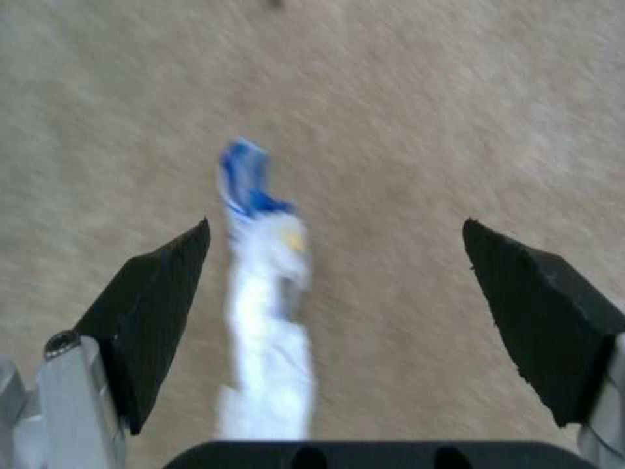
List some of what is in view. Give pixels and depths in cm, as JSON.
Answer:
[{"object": "wad", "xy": [267, 294], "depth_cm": 19.5}]

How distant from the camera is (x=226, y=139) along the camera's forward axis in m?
0.281

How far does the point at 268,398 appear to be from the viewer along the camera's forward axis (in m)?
0.189

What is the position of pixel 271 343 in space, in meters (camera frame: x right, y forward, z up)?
(-0.026, 0.191, -0.050)

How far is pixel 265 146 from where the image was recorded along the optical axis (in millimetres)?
279

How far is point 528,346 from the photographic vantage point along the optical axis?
3.47 inches

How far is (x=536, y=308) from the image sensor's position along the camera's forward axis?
86 mm

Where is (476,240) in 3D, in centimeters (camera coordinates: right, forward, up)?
(5.9, 11.5, -0.2)

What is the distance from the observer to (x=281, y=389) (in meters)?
0.191

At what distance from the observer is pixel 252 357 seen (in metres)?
0.189

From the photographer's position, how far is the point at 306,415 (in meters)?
0.203
